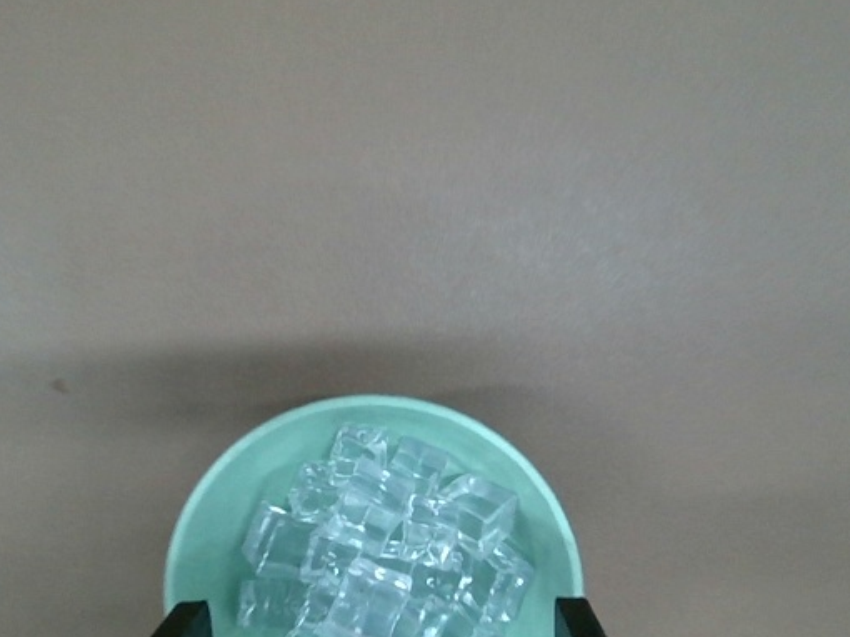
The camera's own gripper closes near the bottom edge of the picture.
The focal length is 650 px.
Does the end effector need a leftward or rightward shift to align with the bowl at column 207, row 531?
Left, that's it.

Is the bowl at column 207, row 531 higher or lower than the gripper's aim point in the wrist camera, and by what distance? Report lengths in cm.
Target offset 0.4 cm up.

Checking: how far is the bowl at column 207, row 531 from my camera right now? Report lengths in cm.
Maybe 21.6 cm.

